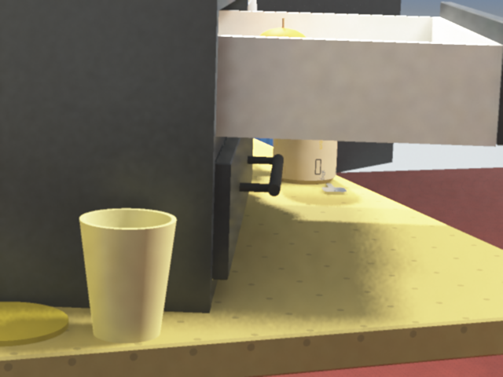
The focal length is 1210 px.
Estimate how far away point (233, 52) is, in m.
0.888
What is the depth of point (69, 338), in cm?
82.9
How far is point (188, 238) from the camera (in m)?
0.887
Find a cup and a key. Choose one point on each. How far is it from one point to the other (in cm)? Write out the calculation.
Cup: at (127, 271), depth: about 80.6 cm
Key: at (333, 190), depth: about 136.9 cm
Offset across the image: about 18.3 cm
Depth offset = 136.9 - 80.6 = 56.3 cm
Distance = sqrt(offset across the image^2 + depth offset^2) = sqrt(18.3^2 + 56.3^2) = 59.2 cm
